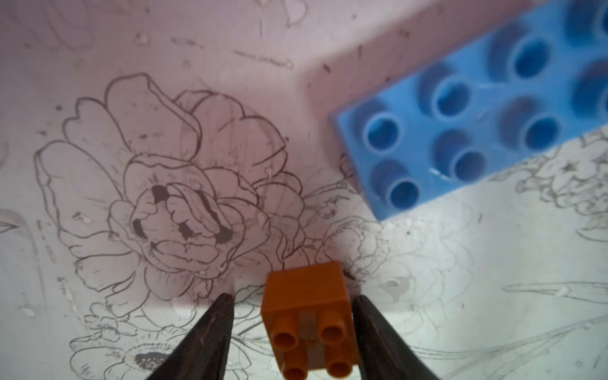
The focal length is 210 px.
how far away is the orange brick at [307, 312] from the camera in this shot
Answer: ~76 millimeters.
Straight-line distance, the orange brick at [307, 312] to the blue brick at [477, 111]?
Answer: ~75 millimeters.
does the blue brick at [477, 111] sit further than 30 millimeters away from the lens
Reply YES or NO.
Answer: YES.
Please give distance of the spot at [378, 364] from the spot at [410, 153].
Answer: ~63 millimeters.
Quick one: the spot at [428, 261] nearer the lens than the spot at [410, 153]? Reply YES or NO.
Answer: NO.
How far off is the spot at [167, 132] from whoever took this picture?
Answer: ~77 millimeters.
